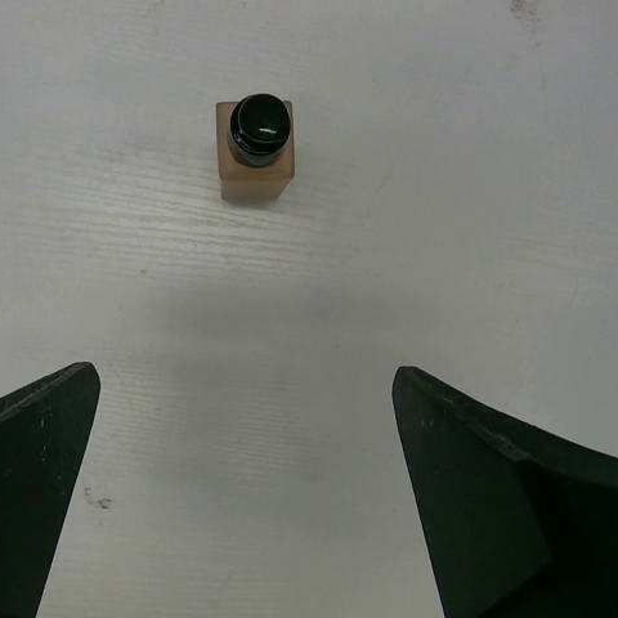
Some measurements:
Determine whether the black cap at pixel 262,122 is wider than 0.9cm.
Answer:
Yes.
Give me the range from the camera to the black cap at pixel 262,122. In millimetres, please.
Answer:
About 171mm.
